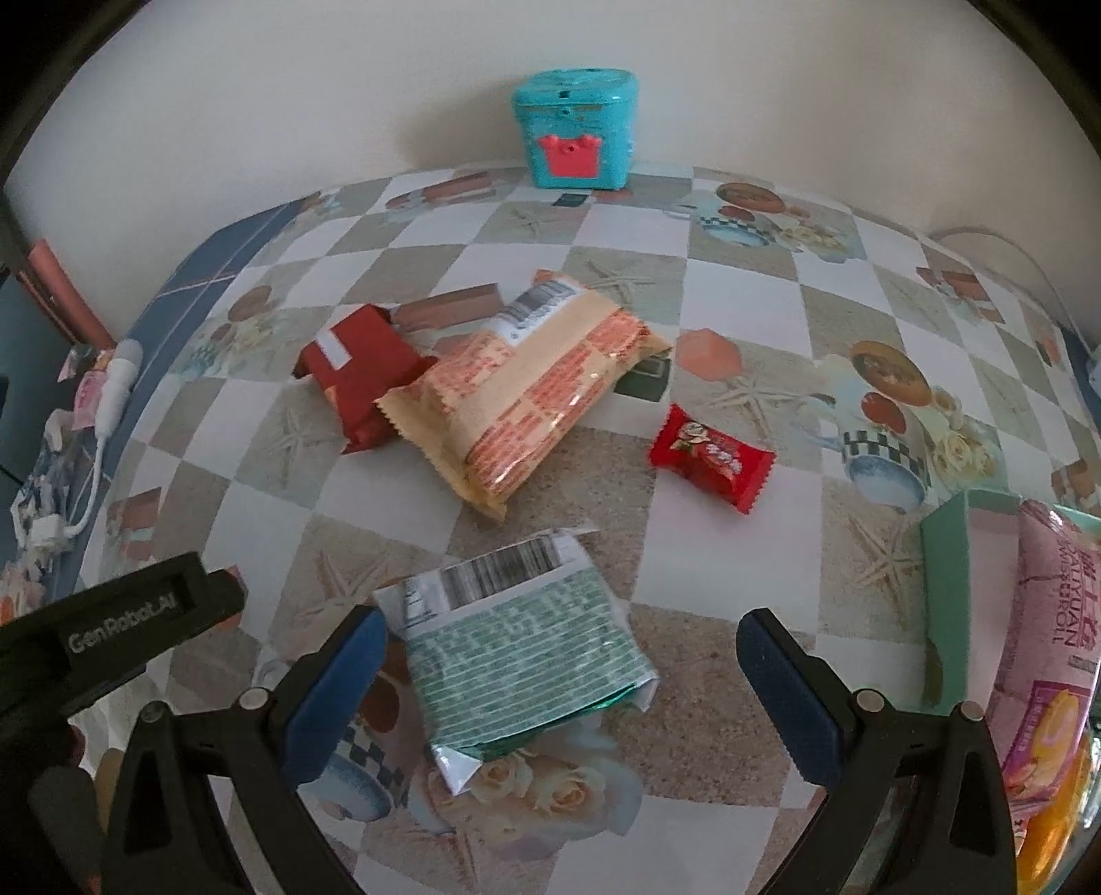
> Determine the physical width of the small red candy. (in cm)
2.1 centimetres.
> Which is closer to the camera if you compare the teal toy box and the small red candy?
The small red candy.
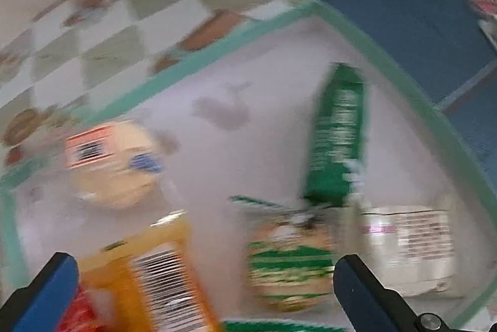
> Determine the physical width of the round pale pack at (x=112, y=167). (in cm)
5.1 centimetres.
